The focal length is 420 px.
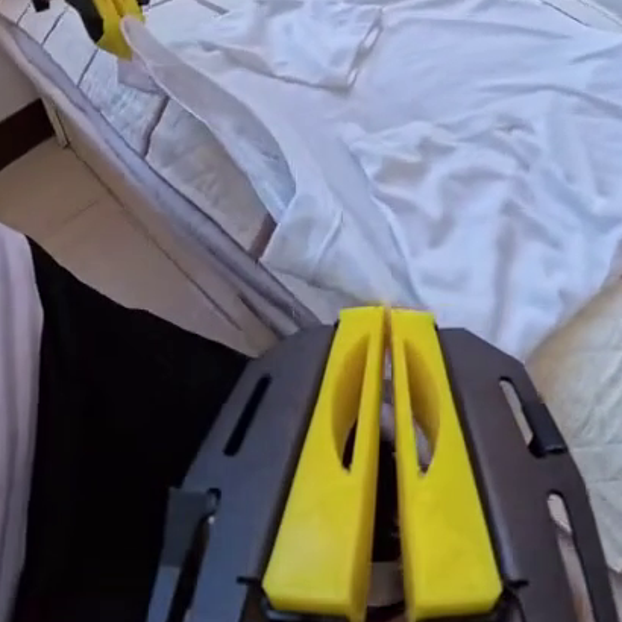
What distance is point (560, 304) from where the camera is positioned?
240 millimetres

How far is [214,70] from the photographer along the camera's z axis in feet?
1.23

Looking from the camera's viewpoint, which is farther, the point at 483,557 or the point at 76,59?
the point at 76,59

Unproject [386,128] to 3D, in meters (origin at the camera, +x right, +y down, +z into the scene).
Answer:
(0.056, -0.150, 0.330)

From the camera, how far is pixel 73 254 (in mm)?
1041

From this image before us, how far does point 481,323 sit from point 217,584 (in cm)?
22.7

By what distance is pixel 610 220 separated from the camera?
264 mm

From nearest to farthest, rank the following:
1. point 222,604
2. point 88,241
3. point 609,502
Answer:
point 222,604 < point 609,502 < point 88,241

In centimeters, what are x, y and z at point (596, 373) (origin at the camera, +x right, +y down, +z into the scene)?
(18.6, 3.7, 23.3)

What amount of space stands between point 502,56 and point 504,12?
0.641 ft

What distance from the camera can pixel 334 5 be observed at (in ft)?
1.52

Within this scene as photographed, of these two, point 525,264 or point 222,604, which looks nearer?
point 222,604

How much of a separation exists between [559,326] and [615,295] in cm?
6.9

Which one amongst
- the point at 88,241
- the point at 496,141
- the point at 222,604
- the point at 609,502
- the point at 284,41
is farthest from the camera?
the point at 88,241

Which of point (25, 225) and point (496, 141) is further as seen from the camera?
point (25, 225)

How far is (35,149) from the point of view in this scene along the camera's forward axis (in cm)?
127.6

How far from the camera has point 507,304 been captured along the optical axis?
0.820 ft

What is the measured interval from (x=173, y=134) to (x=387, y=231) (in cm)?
24.2

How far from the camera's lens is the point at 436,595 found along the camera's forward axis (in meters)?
0.05

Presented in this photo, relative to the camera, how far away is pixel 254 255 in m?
0.35

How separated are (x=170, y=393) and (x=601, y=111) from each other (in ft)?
1.76

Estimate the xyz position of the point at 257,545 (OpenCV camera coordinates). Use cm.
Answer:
(-1.0, 3.8, 6.4)

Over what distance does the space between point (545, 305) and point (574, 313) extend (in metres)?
0.02
